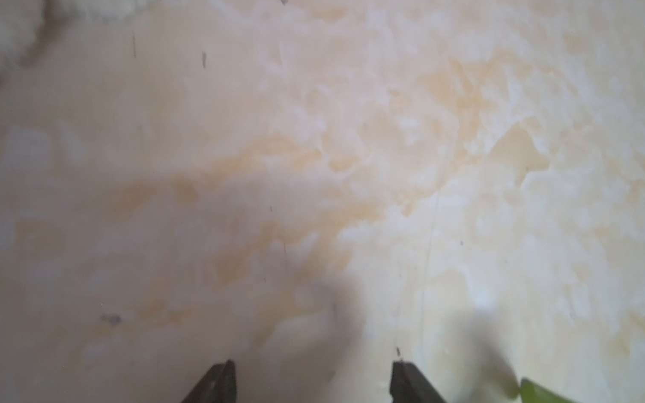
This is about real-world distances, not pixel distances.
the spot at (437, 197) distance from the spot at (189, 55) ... 121 mm.
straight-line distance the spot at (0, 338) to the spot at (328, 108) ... 132 mm.
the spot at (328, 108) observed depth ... 130 mm.
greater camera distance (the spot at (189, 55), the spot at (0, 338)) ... The spot at (189, 55).
